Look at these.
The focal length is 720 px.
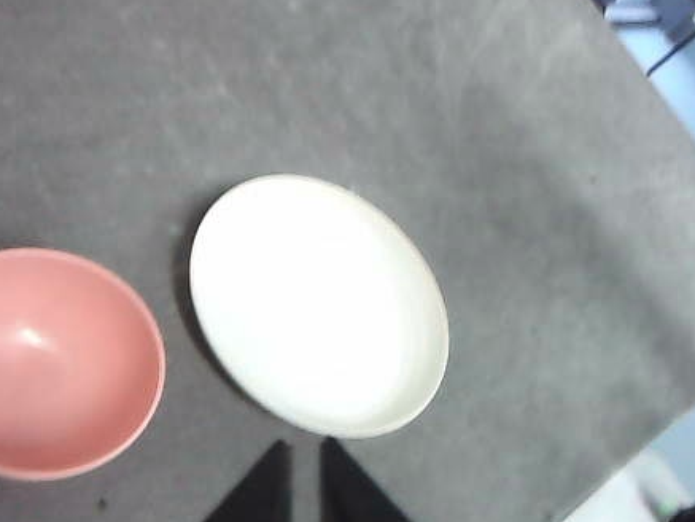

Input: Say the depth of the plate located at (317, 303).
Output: around 51.8 cm
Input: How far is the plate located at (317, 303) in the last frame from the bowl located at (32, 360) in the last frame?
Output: around 20.1 cm
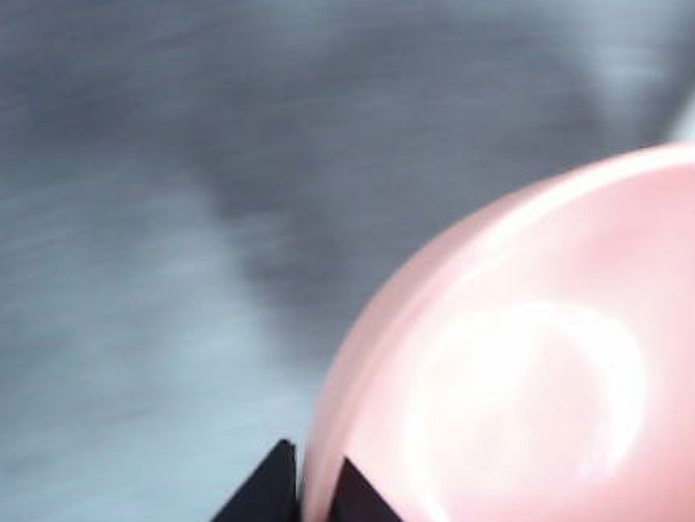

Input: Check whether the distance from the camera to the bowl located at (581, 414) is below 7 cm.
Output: no
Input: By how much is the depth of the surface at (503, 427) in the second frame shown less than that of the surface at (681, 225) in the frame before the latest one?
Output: 70.7 cm
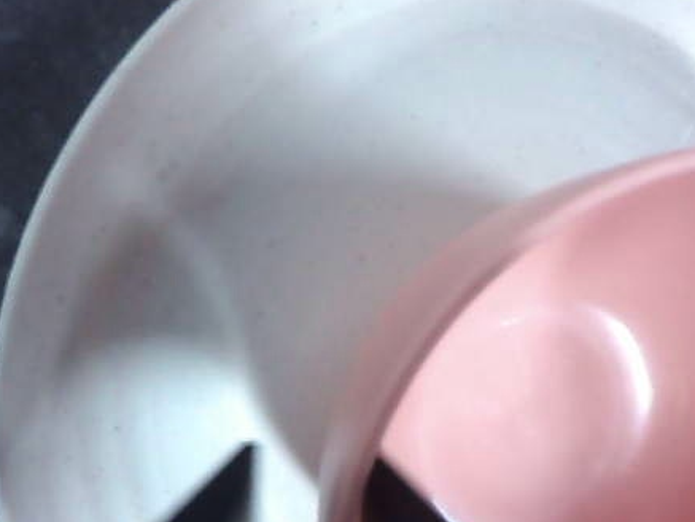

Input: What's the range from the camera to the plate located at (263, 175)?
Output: around 13.9 cm
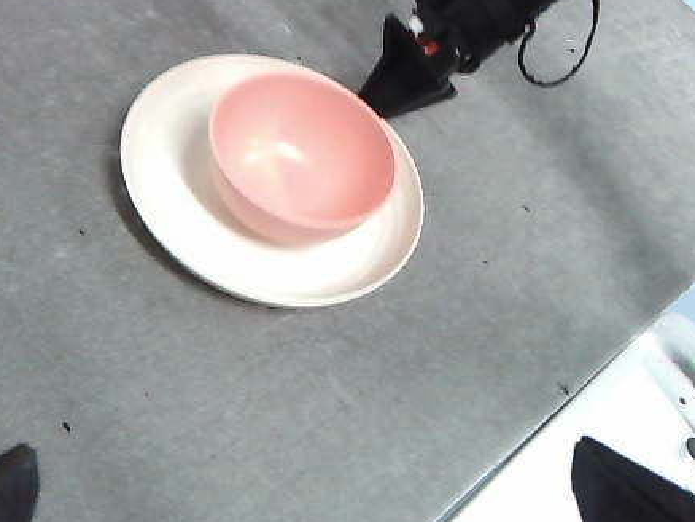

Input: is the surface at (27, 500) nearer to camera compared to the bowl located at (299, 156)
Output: yes
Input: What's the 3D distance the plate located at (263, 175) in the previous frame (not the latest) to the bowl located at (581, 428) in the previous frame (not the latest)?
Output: around 8.7 cm
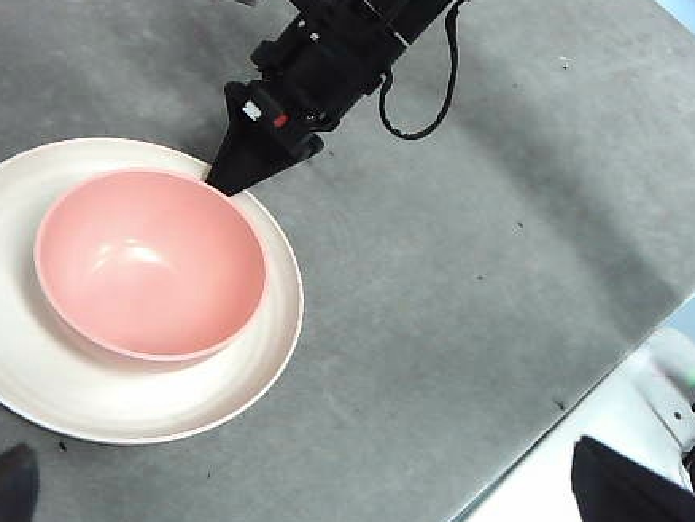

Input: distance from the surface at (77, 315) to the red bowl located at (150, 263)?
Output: around 6.0 cm
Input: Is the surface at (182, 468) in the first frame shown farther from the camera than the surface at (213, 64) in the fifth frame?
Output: no
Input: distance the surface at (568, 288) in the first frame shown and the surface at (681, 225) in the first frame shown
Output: around 25.6 cm
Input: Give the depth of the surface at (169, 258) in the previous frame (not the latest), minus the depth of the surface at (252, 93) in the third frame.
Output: 29.9 cm
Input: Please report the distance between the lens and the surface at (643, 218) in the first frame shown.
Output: around 82.3 cm
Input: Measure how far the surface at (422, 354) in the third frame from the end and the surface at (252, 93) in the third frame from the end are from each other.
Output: around 5.8 cm
